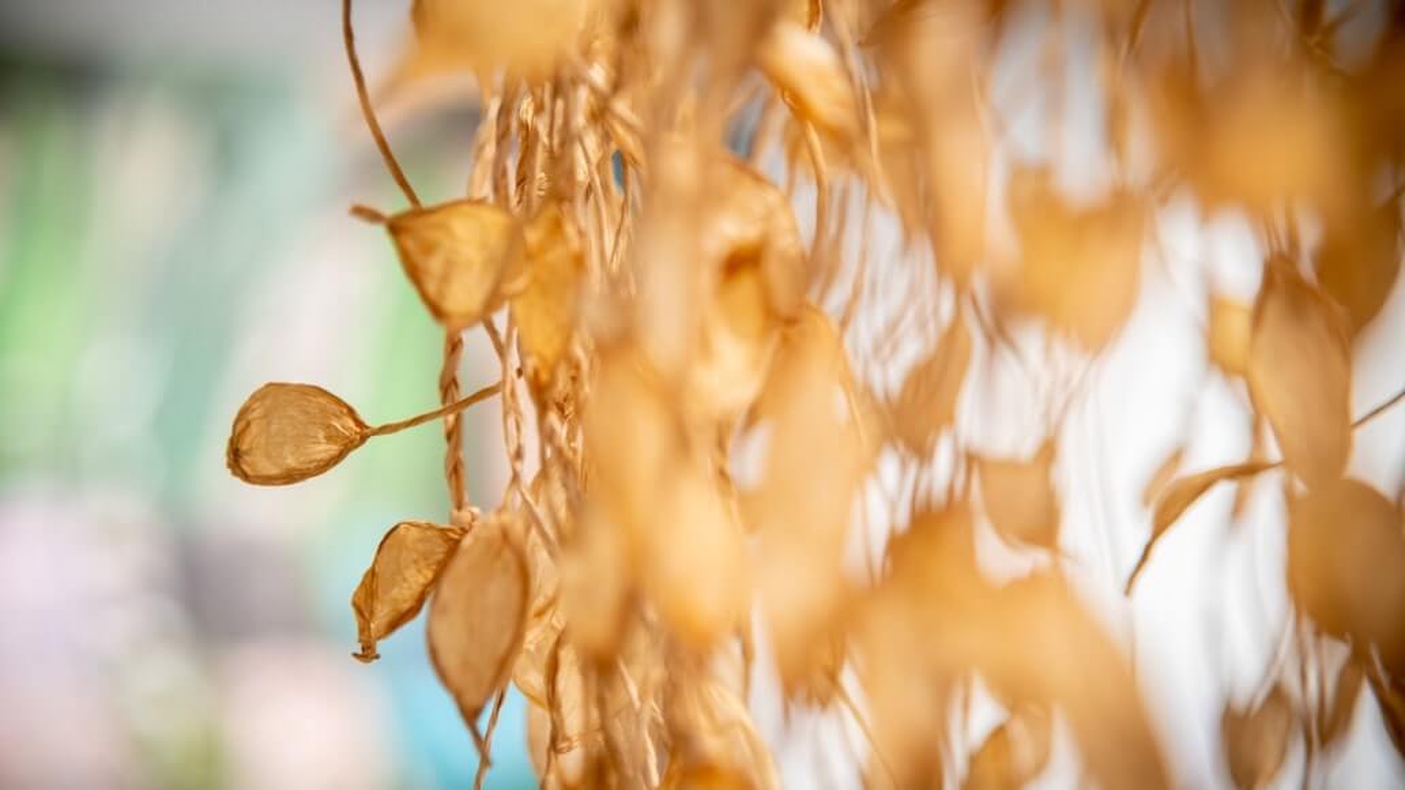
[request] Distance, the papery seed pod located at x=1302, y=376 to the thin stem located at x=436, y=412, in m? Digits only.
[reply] 0.145
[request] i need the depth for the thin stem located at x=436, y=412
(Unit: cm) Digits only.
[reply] 28.0
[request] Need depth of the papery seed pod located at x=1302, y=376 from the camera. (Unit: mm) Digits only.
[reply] 251
